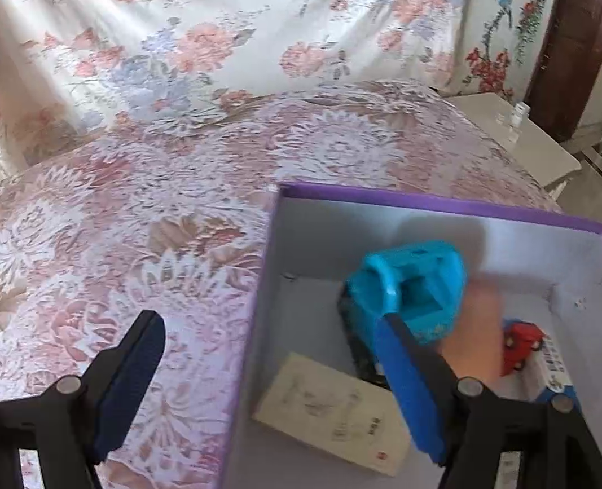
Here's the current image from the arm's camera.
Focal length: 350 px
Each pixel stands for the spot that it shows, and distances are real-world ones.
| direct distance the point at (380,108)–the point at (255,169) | 0.24 meters |
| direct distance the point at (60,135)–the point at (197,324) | 0.60 meters |
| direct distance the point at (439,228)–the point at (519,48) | 1.32 meters |
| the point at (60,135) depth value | 0.59 meters |
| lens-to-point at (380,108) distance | 0.51 meters |
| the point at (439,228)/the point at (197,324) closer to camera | the point at (439,228) |
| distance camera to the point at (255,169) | 0.41 meters |
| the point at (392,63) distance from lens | 0.80 meters |
